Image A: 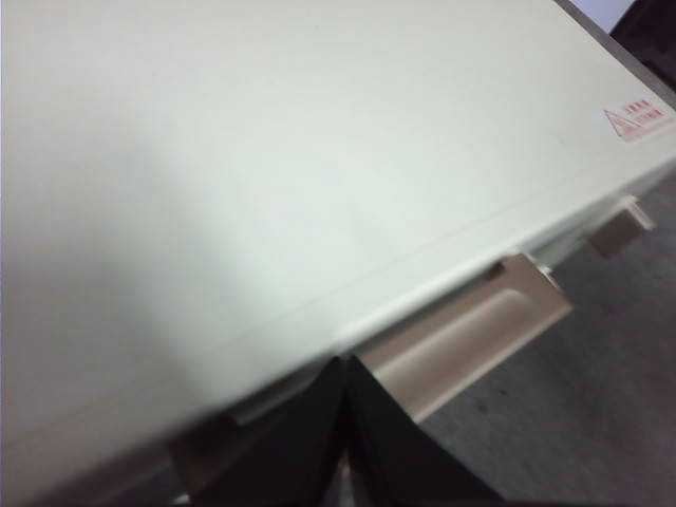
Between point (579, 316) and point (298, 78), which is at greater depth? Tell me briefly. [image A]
Point (579, 316) is further away.
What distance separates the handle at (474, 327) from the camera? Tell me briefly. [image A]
15.2 cm or so.
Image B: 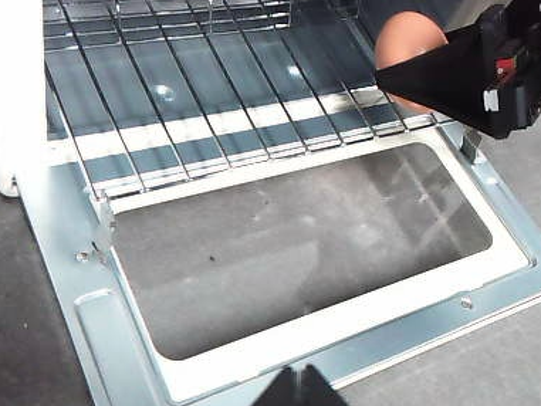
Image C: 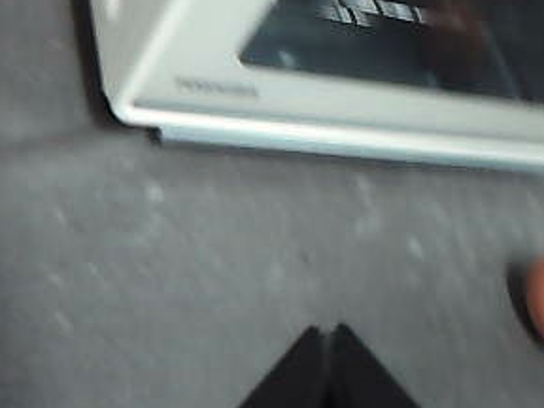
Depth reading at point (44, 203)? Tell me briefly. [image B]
Roughly 34.7 cm.
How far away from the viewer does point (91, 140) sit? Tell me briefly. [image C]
40.8 cm or so.
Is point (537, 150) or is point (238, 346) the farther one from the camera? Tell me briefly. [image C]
Point (537, 150) is further.
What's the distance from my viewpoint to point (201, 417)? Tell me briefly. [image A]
About 11.0 cm.
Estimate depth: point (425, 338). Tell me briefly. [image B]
I'd say 36.0 cm.
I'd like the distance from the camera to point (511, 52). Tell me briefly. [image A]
Estimated at 22.7 cm.
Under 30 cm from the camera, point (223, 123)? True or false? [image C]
False
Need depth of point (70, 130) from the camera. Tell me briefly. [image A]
I'd say 13.8 cm.
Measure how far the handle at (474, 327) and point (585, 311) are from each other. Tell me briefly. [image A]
Estimated: 34.3 cm.
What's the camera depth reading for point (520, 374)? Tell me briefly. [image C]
Around 45.0 cm.
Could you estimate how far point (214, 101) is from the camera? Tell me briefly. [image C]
39.5 cm or so.
